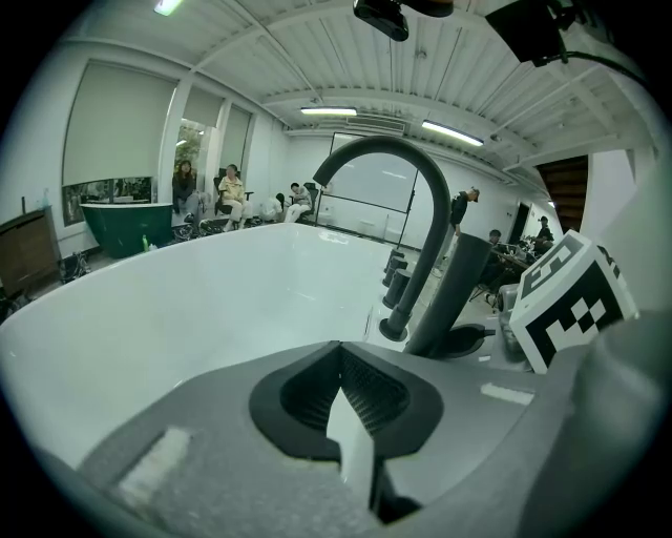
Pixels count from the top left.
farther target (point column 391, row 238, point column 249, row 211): Point column 391, row 238.
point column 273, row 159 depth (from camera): 3.48 m.
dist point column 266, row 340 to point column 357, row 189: 1.93 m.
